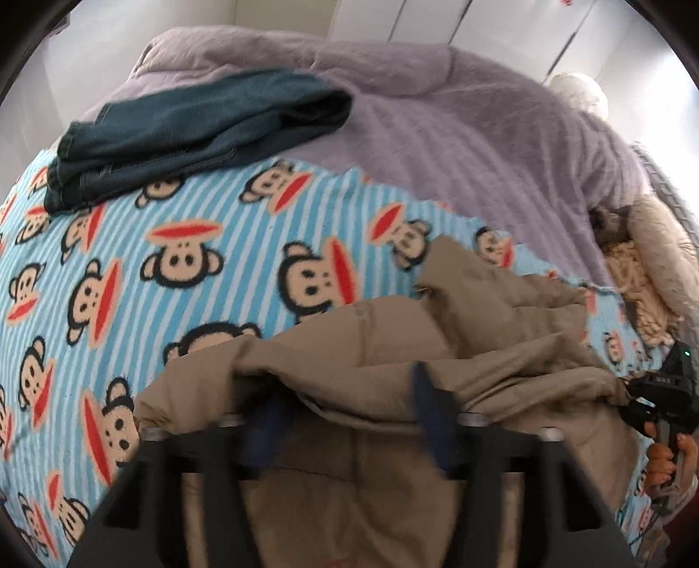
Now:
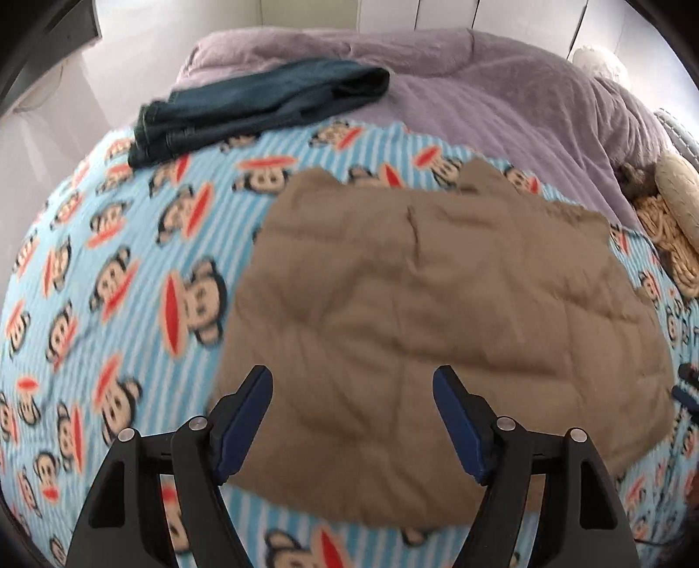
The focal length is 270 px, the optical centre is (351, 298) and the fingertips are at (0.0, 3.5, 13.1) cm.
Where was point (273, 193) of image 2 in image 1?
[188, 285]
